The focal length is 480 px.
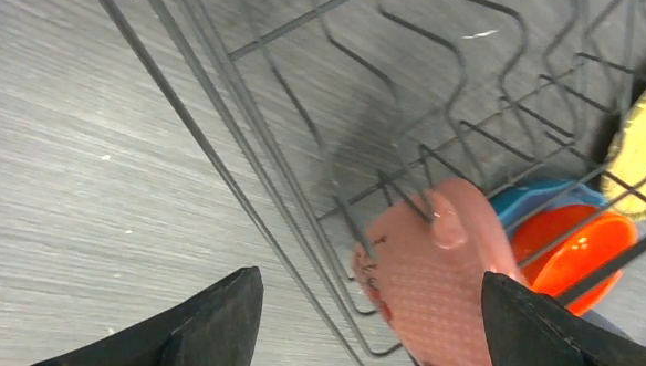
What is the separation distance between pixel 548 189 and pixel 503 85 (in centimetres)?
9.6

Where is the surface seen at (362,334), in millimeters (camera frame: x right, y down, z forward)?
(34, 128, 395)

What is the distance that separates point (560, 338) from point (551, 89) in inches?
11.90

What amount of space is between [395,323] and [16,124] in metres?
0.19

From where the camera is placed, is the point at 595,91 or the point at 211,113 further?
the point at 595,91

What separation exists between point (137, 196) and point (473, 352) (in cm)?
18.7

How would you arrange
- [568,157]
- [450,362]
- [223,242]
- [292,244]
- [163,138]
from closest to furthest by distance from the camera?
[450,362]
[163,138]
[223,242]
[292,244]
[568,157]

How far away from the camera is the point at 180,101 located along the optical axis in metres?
0.25

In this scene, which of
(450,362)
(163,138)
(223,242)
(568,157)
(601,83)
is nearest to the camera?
(450,362)

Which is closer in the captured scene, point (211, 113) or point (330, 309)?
point (211, 113)

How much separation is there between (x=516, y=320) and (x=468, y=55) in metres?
0.23

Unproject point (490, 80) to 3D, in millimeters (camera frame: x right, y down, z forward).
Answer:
(112, -68, 312)

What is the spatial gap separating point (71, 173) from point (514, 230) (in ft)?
0.98

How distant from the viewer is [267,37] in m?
0.25

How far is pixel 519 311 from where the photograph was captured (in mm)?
101

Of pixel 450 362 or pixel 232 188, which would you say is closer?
pixel 450 362

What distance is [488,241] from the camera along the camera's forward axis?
0.684 ft

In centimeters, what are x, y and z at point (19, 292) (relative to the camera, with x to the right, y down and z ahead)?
(-15.9, 5.8, 26.6)

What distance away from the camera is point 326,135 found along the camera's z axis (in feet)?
0.94

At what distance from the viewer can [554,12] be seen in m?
0.30

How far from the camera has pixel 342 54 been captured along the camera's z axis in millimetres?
266

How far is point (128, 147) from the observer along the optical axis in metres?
0.25

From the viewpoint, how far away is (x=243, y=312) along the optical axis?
0.13 meters
